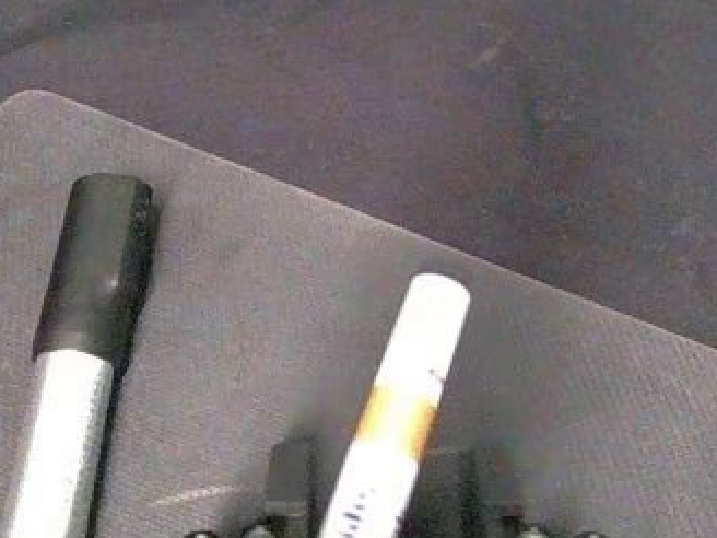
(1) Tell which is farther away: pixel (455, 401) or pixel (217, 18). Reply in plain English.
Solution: My answer is pixel (217, 18).
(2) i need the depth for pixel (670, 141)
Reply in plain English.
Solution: Around 24.1 centimeters.
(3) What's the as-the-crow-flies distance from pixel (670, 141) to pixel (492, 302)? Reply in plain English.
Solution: It comes to 7.6 centimeters.
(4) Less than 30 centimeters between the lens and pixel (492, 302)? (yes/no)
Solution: Yes
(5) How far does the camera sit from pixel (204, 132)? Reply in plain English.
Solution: It's roughly 23.7 centimeters from the lens.
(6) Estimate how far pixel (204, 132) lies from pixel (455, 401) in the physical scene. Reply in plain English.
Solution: About 10.1 centimeters, straight-line.
